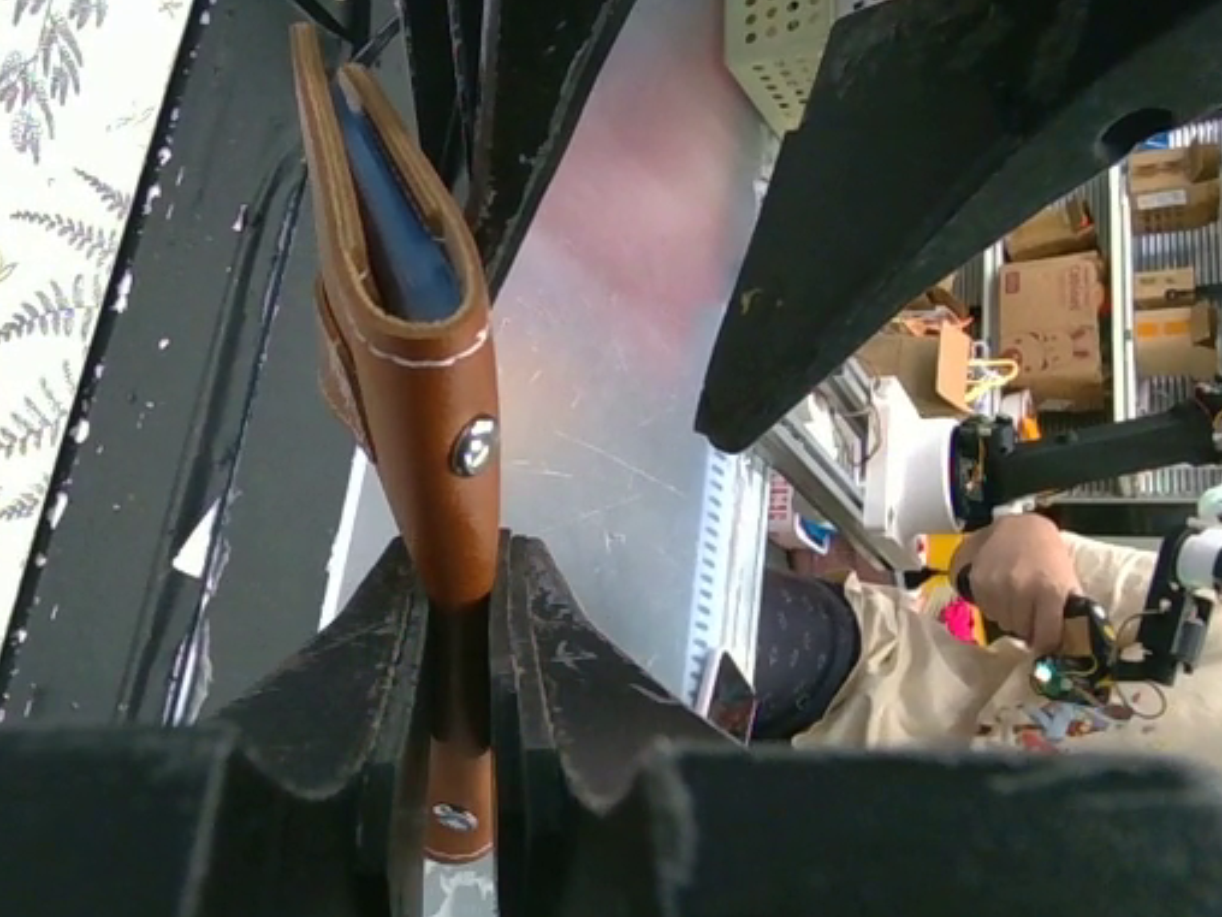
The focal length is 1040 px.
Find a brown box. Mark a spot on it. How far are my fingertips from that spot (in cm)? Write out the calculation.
Where the fingertips would meet: pixel (468, 560), depth ~ 14.9 cm
Brown box: pixel (1054, 287), depth ~ 372.2 cm
Forward = object depth - fingertip depth = 372.2 - 14.9 = 357.3 cm
Right of the fingertips ~ 207.2 cm
Down from the fingertips ~ -53.4 cm
Distance = sqrt(forward**2 + right**2 + down**2) = sqrt(357.3**2 + 207.2**2 + (-53.4)**2) = 416.5 cm
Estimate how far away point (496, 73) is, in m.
0.122
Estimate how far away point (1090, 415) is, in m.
3.655
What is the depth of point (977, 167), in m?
0.132
